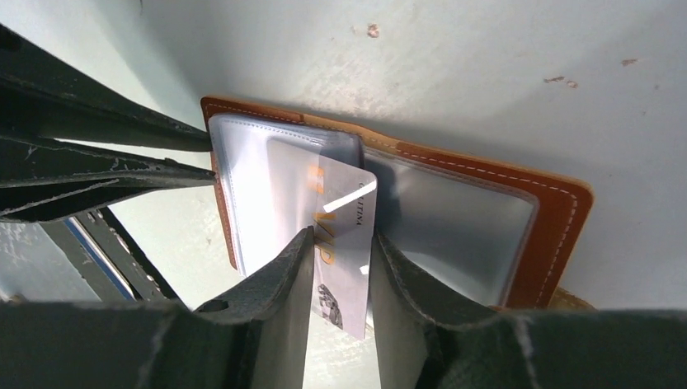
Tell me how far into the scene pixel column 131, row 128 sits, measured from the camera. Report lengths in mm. Pixel column 131, row 128 sits about 141 millimetres away.
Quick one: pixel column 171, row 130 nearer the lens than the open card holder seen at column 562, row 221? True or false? false
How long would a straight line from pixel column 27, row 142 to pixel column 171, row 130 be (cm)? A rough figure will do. 5 centimetres
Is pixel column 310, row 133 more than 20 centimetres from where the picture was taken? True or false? false
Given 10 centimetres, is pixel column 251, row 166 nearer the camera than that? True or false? false
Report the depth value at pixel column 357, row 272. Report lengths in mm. I'd say 146 millimetres.
